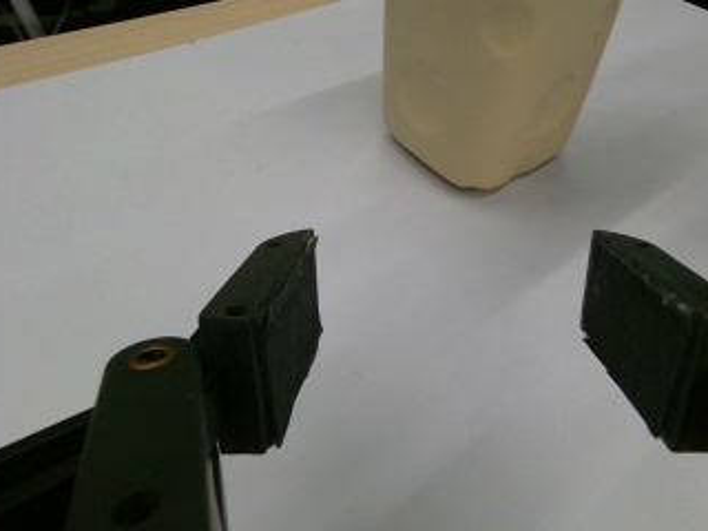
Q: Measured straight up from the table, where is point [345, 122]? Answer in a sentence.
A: Its height is 0 mm.
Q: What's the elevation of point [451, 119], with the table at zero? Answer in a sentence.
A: Its height is 41 mm.
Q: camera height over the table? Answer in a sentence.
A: It's 159 mm up.
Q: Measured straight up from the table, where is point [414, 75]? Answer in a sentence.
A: It's 50 mm up.
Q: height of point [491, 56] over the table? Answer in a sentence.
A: Its height is 74 mm.
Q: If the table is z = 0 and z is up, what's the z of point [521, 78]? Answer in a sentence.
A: It's 66 mm up.
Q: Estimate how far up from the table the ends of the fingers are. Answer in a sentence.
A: I'd estimate 73 mm.
